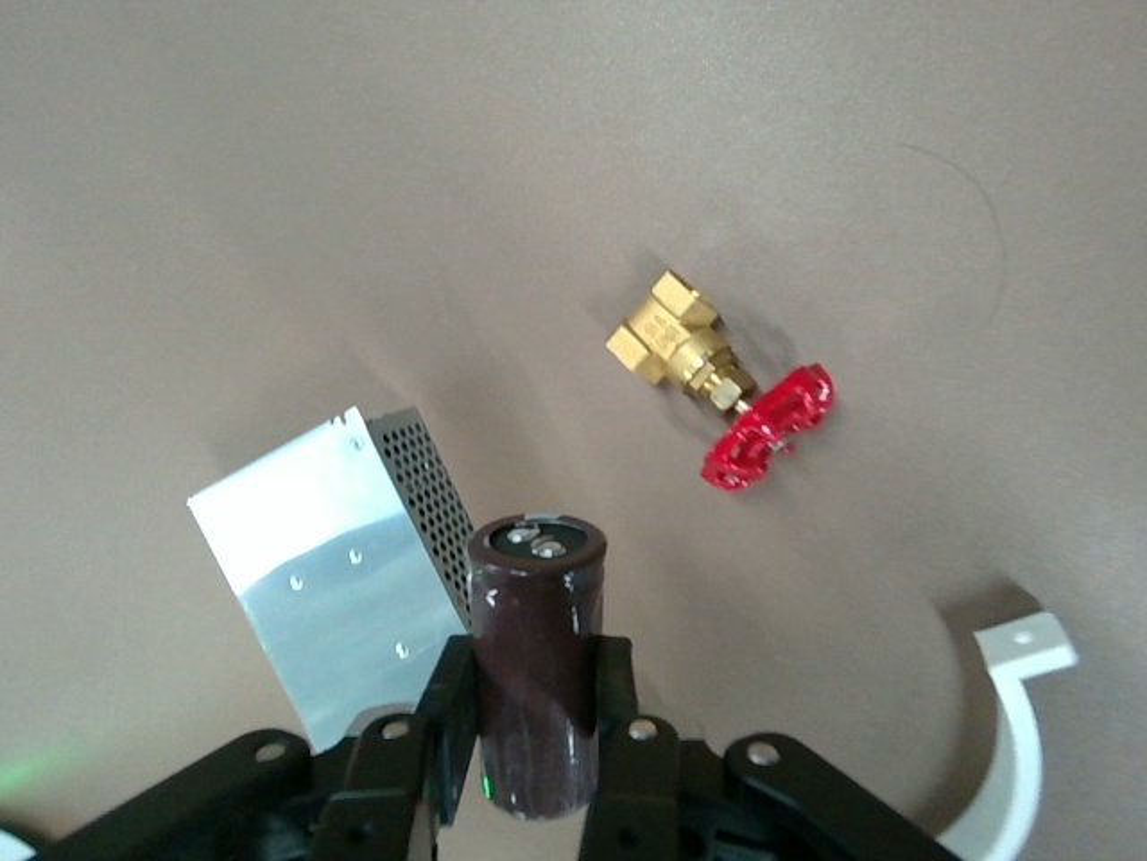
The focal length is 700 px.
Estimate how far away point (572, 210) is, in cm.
26.0
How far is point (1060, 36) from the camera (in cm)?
20.8
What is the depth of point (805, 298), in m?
0.24
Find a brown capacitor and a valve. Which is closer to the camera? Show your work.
Brown capacitor: pixel (534, 564), depth ≈ 14.4 cm
Valve: pixel (671, 341), depth ≈ 23.5 cm
Comparison: 14.4 < 23.5
Closer: brown capacitor
